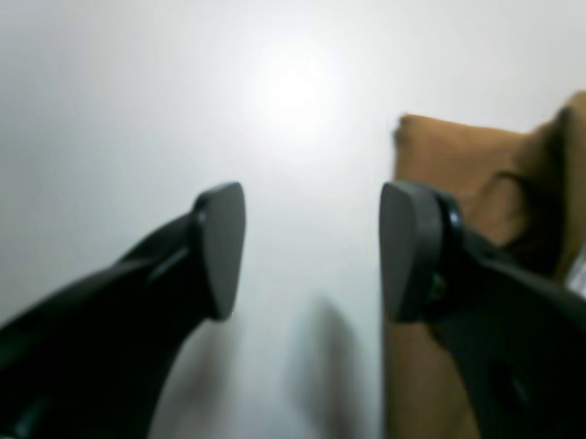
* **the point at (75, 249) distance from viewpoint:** 169 mm
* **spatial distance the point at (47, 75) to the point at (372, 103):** 170 mm
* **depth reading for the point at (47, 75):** 178 mm
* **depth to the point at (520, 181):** 174 mm
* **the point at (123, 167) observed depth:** 175 mm
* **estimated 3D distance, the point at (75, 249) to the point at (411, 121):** 186 mm
